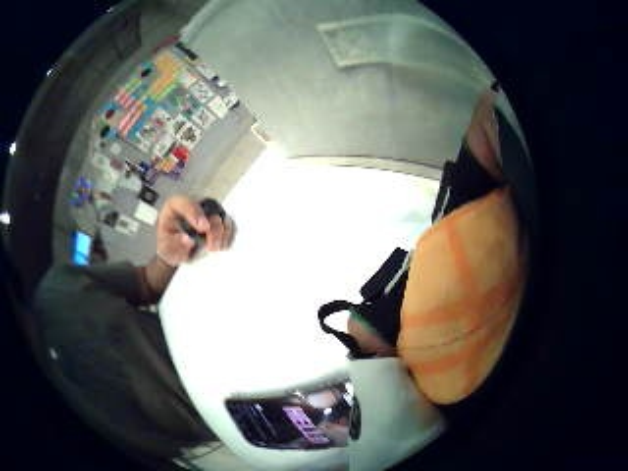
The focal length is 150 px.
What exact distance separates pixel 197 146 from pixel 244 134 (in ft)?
2.383

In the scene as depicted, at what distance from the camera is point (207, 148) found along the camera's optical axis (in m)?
1.771

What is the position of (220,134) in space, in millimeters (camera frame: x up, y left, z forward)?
(1245, 791, 1809)

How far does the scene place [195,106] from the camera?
140.6cm

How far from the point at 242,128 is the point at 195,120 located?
69.8 centimetres

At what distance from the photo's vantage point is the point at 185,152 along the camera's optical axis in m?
1.604

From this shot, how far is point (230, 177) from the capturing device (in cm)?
176.3

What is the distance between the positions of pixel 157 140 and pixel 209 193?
93.8cm

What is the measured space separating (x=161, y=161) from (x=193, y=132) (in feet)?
1.746

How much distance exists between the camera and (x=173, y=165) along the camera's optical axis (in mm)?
1575

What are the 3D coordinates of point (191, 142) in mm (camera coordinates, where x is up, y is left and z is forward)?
(1048, 1100, 1600)

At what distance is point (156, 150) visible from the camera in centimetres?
134.5

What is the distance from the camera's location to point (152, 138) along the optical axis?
125.2 cm

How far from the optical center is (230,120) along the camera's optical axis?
1797 mm

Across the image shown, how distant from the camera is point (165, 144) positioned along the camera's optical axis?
139.7 cm

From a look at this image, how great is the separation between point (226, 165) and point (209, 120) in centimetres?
66.1

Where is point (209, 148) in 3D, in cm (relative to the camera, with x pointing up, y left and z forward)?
(103.5, 93.2, 179.0)
